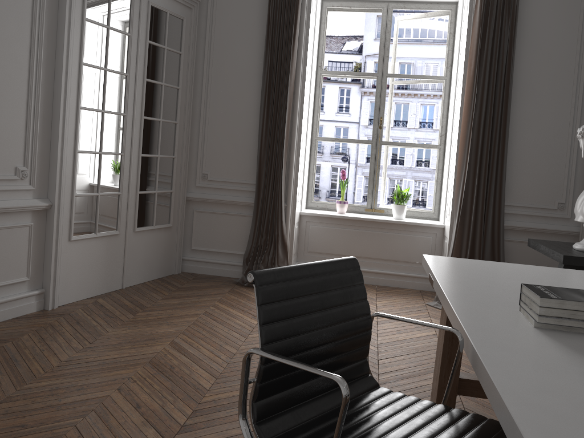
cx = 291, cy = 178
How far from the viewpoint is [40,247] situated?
3668 mm

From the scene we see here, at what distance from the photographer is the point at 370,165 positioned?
5522mm

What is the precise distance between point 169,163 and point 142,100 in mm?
696

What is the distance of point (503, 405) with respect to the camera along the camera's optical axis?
1097mm

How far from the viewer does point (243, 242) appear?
16.7 ft

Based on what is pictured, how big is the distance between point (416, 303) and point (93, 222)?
2907mm

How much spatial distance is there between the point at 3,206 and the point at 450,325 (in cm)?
285

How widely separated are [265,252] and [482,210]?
2.05 m

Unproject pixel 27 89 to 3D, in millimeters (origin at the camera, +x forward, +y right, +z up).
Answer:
(3467, -1818, 607)

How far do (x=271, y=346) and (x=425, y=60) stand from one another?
7543 millimetres

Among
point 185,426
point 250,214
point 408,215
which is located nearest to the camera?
point 185,426

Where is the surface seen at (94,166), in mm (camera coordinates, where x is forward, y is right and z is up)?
(4001, -1564, 89)

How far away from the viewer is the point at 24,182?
11.5 ft

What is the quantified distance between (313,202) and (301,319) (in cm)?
418

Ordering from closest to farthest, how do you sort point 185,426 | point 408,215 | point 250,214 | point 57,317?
point 185,426, point 57,317, point 250,214, point 408,215

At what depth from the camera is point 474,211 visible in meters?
4.62

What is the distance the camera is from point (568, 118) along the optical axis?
4577 millimetres

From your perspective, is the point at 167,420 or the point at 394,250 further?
the point at 394,250

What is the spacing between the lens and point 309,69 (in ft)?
17.0

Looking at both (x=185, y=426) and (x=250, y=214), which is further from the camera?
(x=250, y=214)

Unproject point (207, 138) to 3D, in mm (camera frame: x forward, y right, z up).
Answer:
(5124, -861, 398)

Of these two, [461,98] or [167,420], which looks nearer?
[167,420]

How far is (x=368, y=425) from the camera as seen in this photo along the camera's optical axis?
1.39 meters
